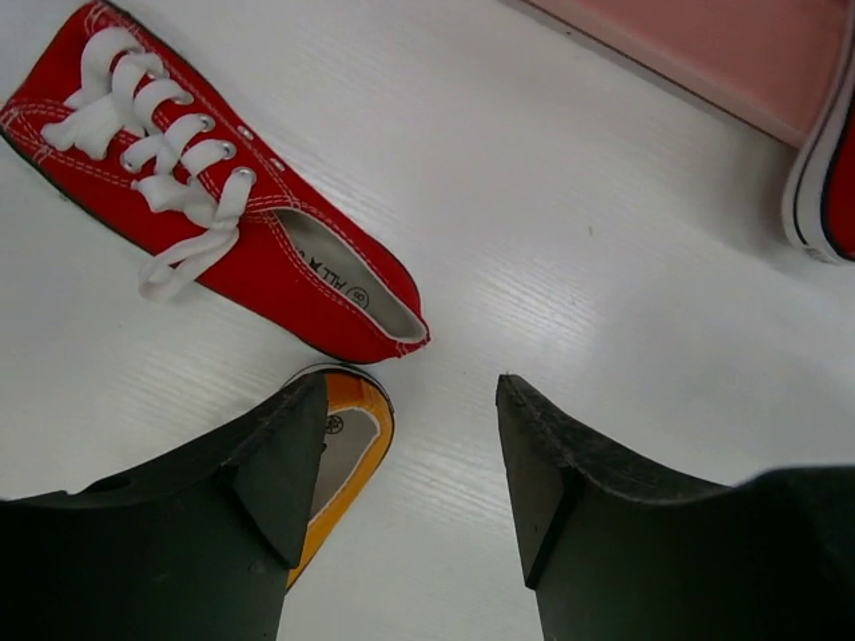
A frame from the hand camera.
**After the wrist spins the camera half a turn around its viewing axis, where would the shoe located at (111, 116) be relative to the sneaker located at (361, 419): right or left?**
Right.

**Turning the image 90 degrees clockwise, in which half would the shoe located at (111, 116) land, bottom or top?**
Top.

